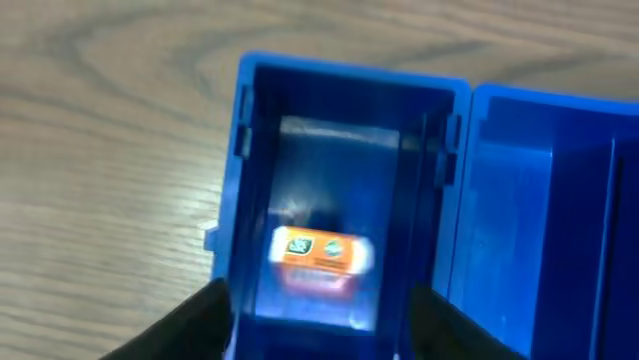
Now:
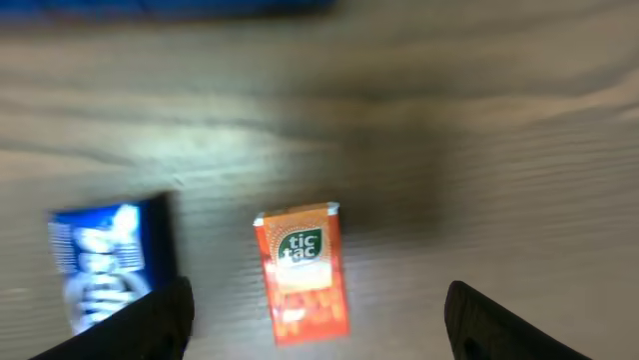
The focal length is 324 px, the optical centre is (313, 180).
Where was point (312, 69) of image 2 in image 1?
out of view
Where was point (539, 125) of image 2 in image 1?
out of view
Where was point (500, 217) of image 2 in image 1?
out of view
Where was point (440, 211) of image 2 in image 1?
out of view
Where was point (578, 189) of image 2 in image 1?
out of view
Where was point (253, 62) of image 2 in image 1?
out of view
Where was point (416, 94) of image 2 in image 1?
out of view
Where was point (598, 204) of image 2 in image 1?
out of view
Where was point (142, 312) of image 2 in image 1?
on the gripper
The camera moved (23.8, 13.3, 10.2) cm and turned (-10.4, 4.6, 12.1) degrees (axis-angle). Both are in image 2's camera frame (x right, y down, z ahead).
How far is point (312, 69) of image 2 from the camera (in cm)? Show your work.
Same point in image 1: out of view, so can't triangulate
Depth ~ 17.0 cm
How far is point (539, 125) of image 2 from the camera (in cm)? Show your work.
Same point in image 1: out of view, so can't triangulate
Depth ~ 19.9 cm
